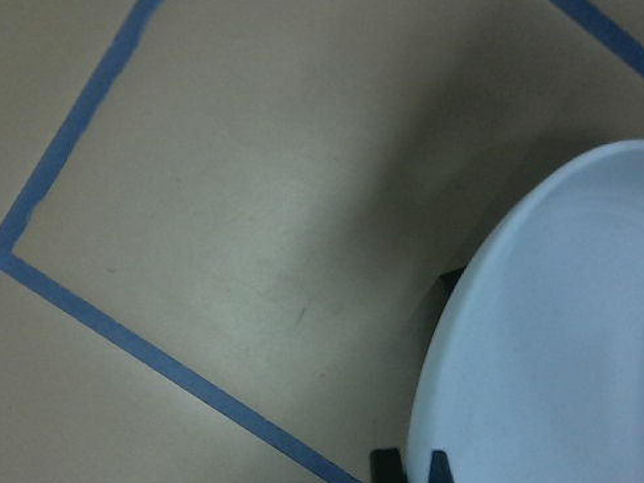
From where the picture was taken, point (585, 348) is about 22.3 cm away.
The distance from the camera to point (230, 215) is 27.0 cm.
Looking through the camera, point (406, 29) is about 25.6 cm away.
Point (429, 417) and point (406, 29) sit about 16.7 cm from each other.
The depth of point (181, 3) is 25.9 cm.
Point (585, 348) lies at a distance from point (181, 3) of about 21.1 cm.
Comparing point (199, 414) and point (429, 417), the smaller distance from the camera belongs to point (429, 417).
